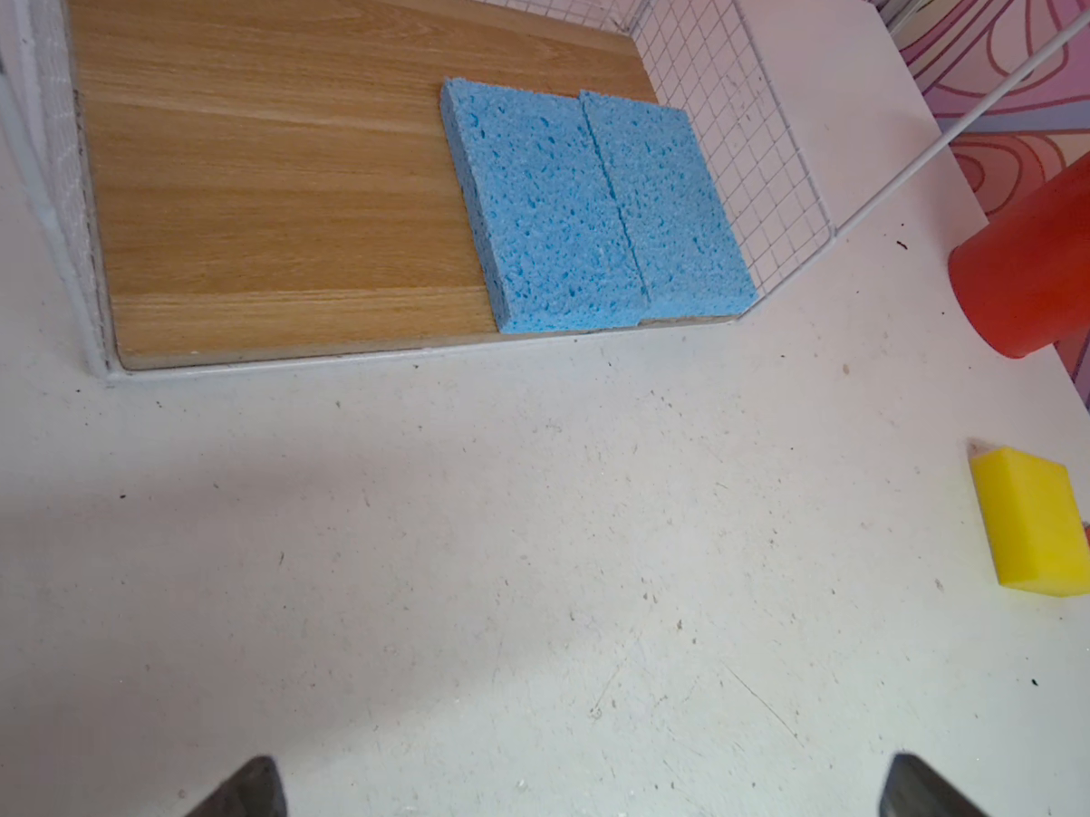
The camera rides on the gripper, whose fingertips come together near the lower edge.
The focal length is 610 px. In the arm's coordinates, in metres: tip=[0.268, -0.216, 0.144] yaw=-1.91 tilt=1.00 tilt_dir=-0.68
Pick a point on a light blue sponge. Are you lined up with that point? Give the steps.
Light blue sponge: pixel (662, 184)
Going straight down, the gripper lands at: (387, 783)
Gap right in the picture ≈ 0.101 m
Gap up in the picture ≈ 0.268 m
Picture right, in the arm's axes = (cos(yaw), sin(yaw)) = (cos(-1.91), sin(-1.91)) = (-0.333, -0.943)
Picture up, in the arm's axes = (-sin(yaw), cos(yaw)) = (0.943, -0.333)
Move = gap right × picture right + gap up × picture up = 0.101 × (-0.333, -0.943) + 0.268 × (0.943, -0.333) = (0.219, -0.184) m
Goal = tip + move = (0.268, -0.216) + (0.219, -0.184) = (0.487, -0.400) m
Length of the move = √(0.219² + (-0.184)²) = 0.286 m
Lined up (within 0.02 m)? 0.286 ≥ 0.02, so no
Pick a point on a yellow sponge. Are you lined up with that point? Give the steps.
Yellow sponge: pixel (1043, 562)
Going straight down, the gripper lands at: (387, 783)
Gap right in the picture ≈ 0.380 m
Gap up in the picture ≈ 0.111 m
Picture right, in the arm's axes = (cos(yaw), sin(yaw)) = (cos(-1.91), sin(-1.91)) = (-0.333, -0.943)
Picture up, in the arm's axes = (-sin(yaw), cos(yaw)) = (0.943, -0.333)
Move = gap right × picture right + gap up × picture up = 0.380 × (-0.333, -0.943) + 0.111 × (0.943, -0.333) = (-0.022, -0.395) m
Goal = tip + move = (0.268, -0.216) + (-0.022, -0.395) = (0.246, -0.611) m
Length of the move = √((-0.022)² + (-0.395)²) = 0.396 m
Lined up (within 0.02 m)? 0.396 ≥ 0.02, so no
